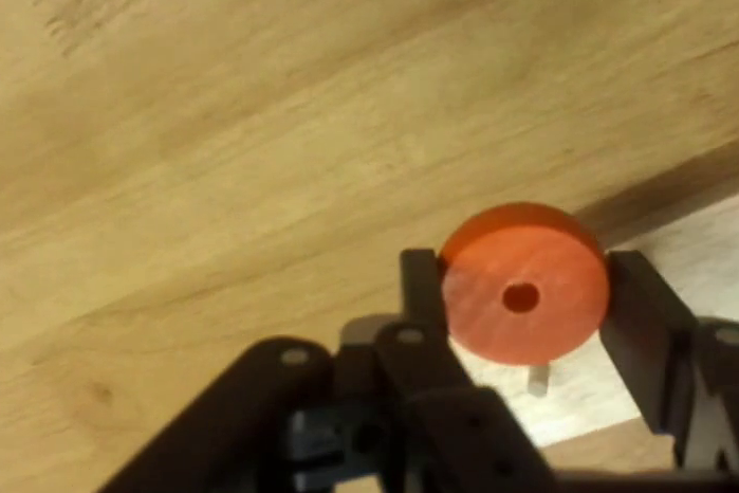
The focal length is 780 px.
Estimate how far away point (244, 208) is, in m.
0.251
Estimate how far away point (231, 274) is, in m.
0.264
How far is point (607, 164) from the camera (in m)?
0.213
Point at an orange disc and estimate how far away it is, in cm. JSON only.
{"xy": [525, 269], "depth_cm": 16.1}
